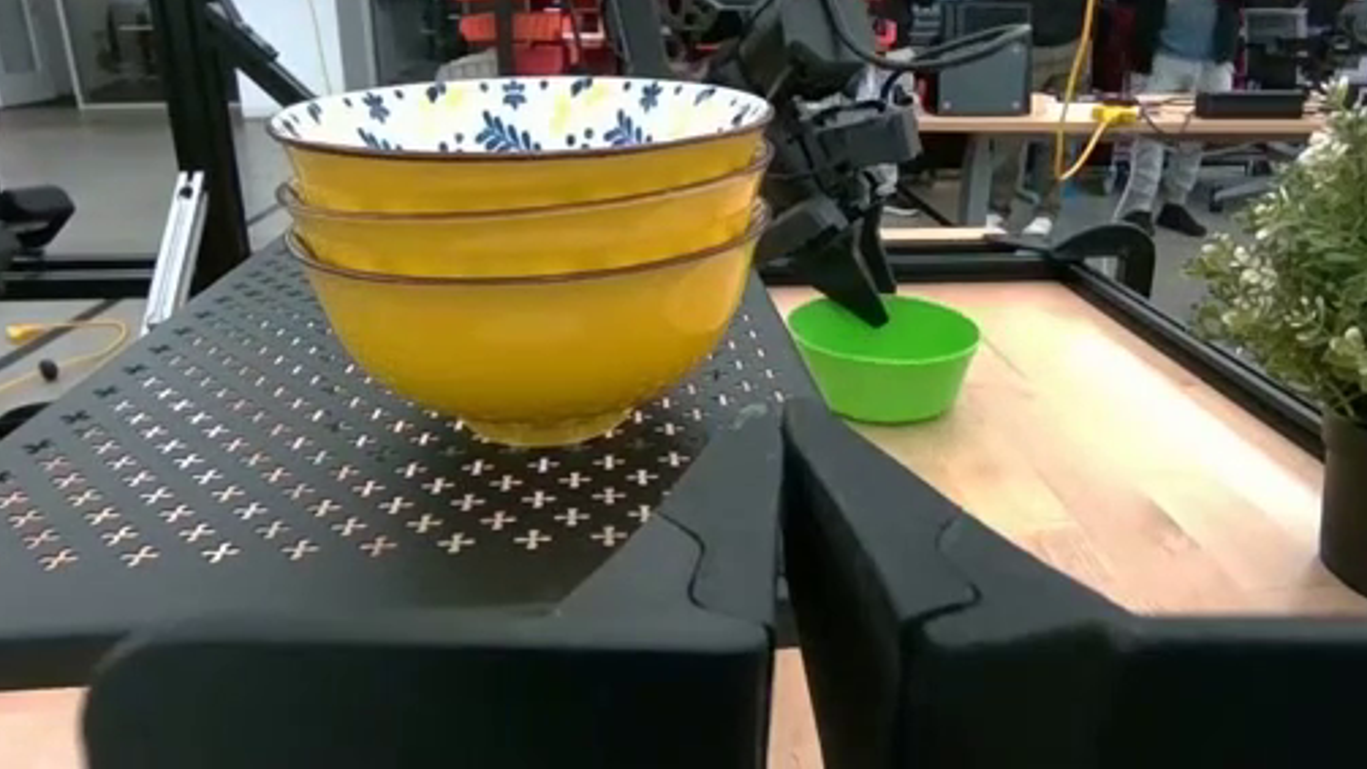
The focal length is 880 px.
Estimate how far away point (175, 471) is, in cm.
21.7
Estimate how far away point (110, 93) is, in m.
4.439
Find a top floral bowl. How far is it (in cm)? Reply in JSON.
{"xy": [428, 167], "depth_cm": 16.9}
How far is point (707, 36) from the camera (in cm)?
58.8
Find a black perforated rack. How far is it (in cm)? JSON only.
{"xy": [229, 482], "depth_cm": 21.4}
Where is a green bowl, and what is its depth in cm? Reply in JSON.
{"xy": [887, 370], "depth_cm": 52.2}
